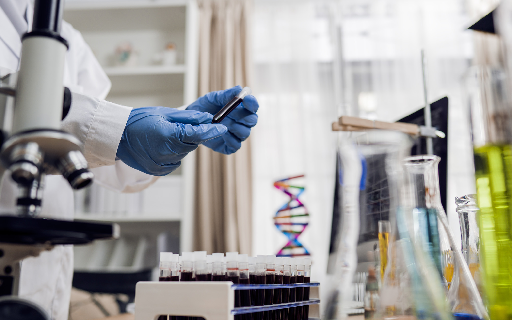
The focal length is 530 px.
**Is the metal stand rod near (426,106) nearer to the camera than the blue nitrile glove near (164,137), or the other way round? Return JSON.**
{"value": "blue nitrile glove"}

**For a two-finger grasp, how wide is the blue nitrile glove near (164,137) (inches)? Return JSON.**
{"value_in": 3.6}

